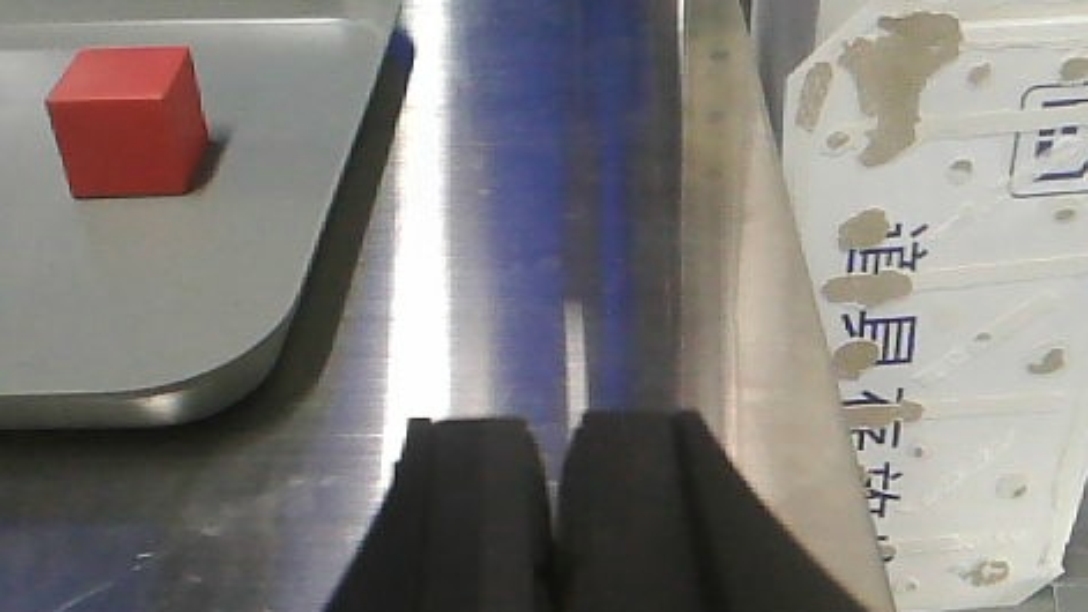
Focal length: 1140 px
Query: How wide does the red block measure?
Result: Probably around 1.8 inches.
